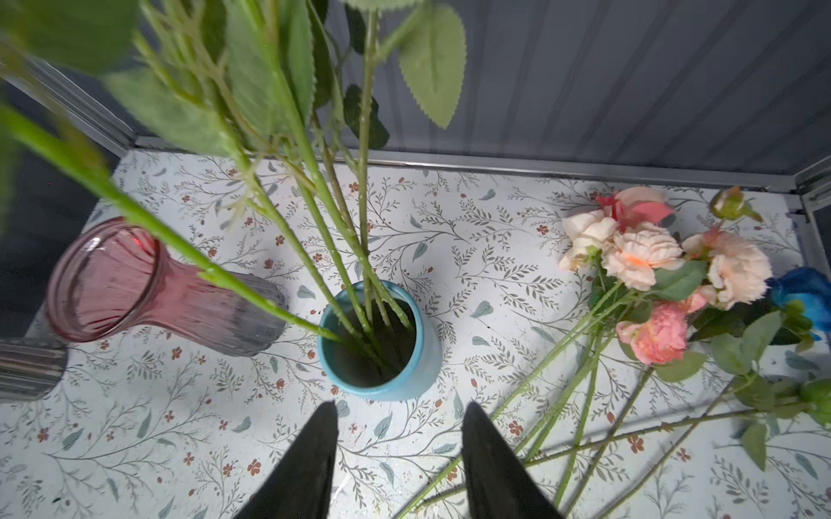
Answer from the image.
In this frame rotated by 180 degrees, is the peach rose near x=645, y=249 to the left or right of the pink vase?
left

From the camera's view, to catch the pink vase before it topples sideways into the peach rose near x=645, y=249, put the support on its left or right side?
right

